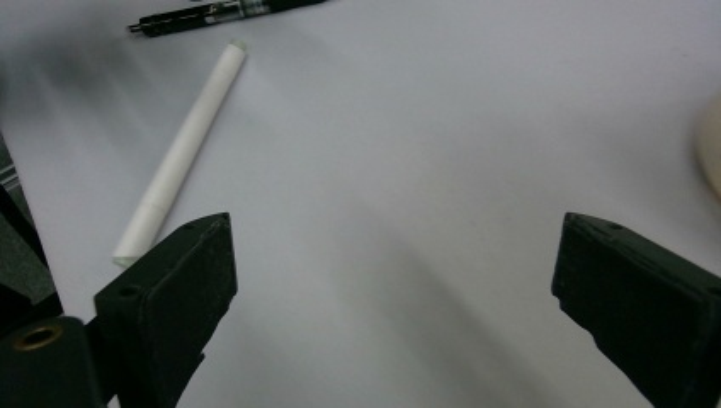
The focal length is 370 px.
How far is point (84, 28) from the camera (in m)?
0.264
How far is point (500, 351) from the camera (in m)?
0.139
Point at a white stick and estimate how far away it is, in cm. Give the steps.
Position in the image: (182, 143)
Opposite edges: (169, 149), (193, 162)
Apparent span = √((193 − 169)² + (162 − 149)²) = 27 px
Actual span ≈ 1.3 cm
Depth = focal length × actual span ÷ apparent span = 370 × 1.3 ÷ 27 = 17.8 cm
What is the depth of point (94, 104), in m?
0.224
